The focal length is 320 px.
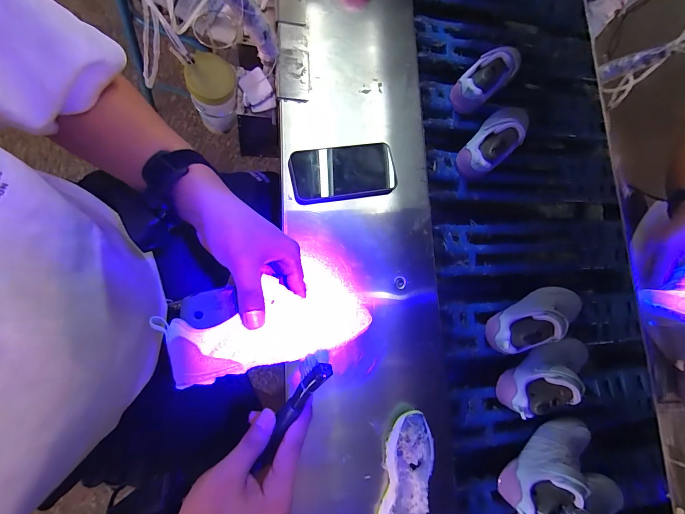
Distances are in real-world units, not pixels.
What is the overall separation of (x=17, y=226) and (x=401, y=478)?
506 mm

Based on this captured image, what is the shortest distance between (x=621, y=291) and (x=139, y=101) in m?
0.852

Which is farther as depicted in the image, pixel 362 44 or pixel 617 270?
pixel 617 270

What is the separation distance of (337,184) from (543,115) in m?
0.496

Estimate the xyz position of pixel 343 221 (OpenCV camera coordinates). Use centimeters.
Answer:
(0.2, -5.7, 50.4)

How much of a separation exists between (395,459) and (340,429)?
0.083 meters

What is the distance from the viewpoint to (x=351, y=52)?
21.53 inches

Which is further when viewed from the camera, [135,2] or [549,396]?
[135,2]

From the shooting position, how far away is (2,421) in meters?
0.224

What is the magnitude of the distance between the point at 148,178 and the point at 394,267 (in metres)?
0.350

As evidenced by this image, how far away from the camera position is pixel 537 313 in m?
0.514

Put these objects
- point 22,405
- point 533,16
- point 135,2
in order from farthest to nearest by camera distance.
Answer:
point 135,2, point 533,16, point 22,405

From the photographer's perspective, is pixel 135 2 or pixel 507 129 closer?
pixel 507 129

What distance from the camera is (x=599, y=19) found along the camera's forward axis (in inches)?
29.99

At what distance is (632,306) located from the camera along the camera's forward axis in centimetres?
63.5

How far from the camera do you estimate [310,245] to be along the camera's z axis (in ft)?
1.592

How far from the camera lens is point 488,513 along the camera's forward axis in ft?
1.692

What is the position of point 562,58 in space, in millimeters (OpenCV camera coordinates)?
(480, -433, 695)

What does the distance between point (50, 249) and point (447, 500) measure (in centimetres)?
60.6

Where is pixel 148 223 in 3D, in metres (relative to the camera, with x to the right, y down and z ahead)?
(-0.175, -0.031, 0.288)

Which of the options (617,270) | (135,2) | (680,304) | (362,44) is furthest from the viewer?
(135,2)

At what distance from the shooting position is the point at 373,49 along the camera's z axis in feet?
1.837

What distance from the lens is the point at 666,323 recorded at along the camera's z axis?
0.448 meters
